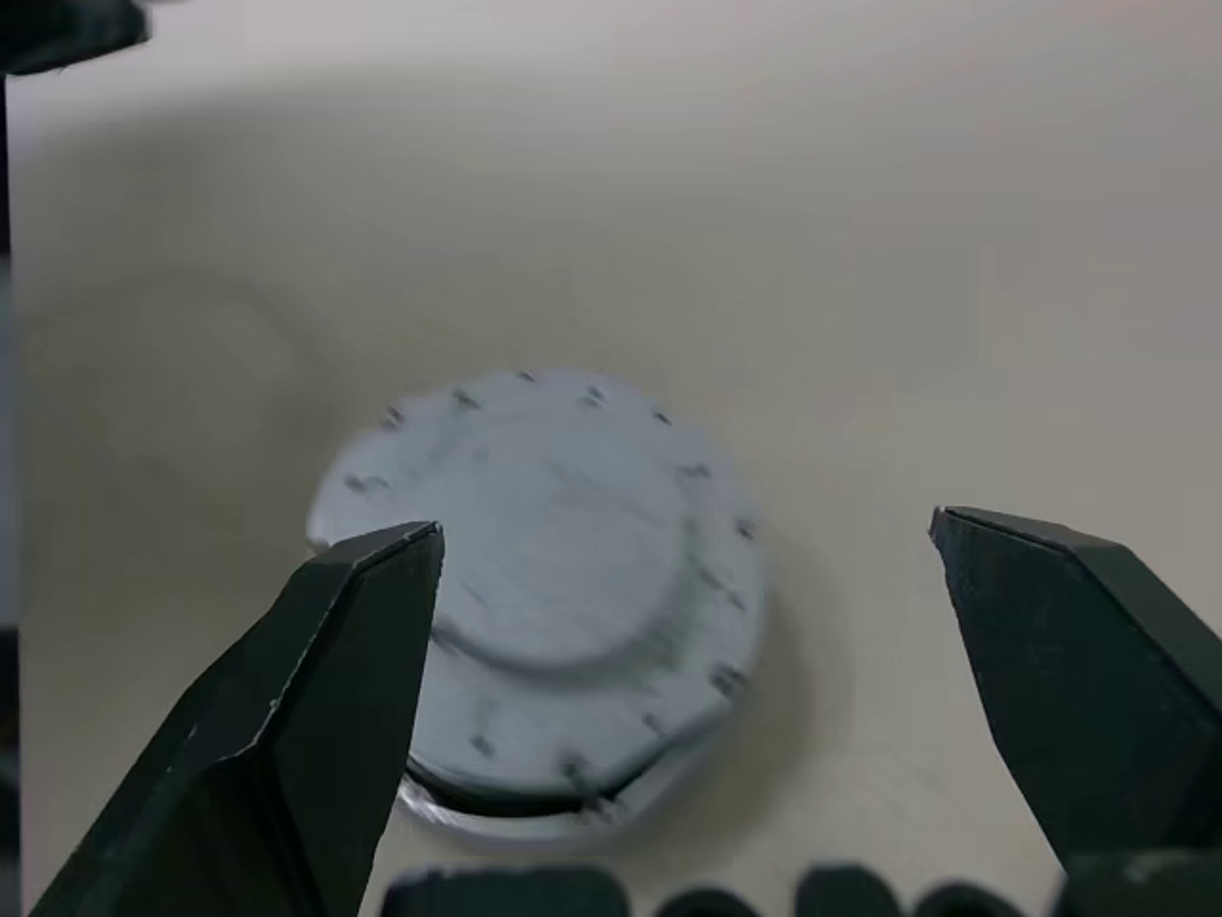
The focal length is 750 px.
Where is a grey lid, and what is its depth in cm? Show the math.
Position in the image: (556, 554)
Edges: (481, 376), (634, 823)
Size in the image = √((634 − 481)² + (823 − 376)²) = 472 px
Actual size ≈ 9.9 cm
Distance from the camera = focal length × actual size / size in the image = 750 × 9.9 / 472 = 15.7 cm
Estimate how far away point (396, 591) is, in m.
0.085
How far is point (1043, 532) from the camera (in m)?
0.084
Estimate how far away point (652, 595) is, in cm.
13.8
